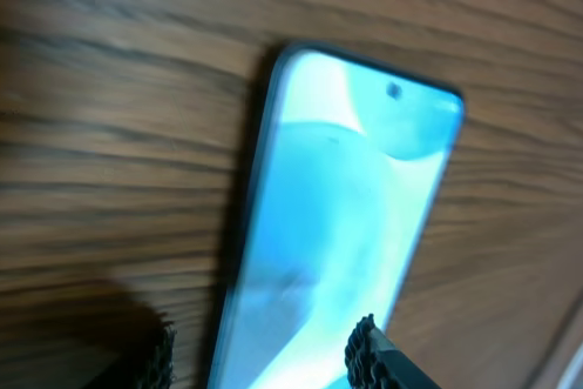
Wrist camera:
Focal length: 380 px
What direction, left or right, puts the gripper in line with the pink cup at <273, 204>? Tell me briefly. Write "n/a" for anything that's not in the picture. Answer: n/a
